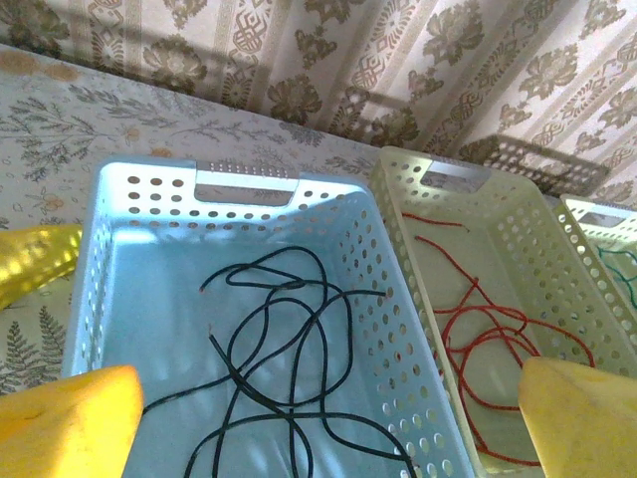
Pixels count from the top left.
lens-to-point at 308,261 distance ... 36.9 centimeters
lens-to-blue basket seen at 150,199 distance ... 28.8 centimeters
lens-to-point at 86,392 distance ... 7.7 centimeters
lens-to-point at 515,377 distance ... 37.5 centimeters
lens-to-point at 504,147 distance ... 55.9 centimeters
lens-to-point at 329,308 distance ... 34.7 centimeters
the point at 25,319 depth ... 25.9 centimeters
